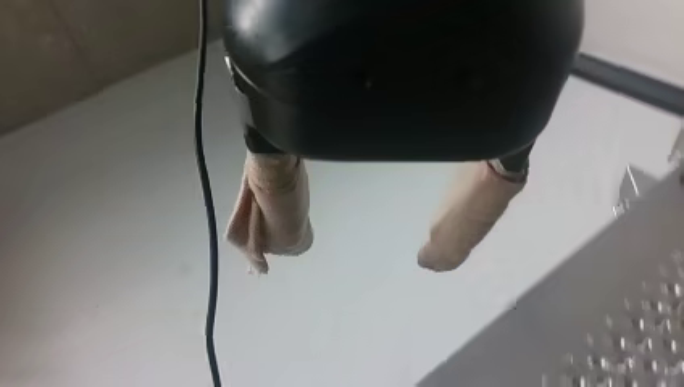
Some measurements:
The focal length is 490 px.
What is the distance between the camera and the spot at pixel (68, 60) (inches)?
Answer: ~76.4 in
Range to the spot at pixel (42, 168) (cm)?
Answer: ~174.6 cm
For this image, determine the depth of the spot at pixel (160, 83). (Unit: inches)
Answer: ~81.3 in
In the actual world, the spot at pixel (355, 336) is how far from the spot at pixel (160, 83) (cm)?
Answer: ~145.7 cm
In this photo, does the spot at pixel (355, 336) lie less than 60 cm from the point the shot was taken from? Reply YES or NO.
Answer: NO
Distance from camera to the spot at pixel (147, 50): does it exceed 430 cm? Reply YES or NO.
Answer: NO
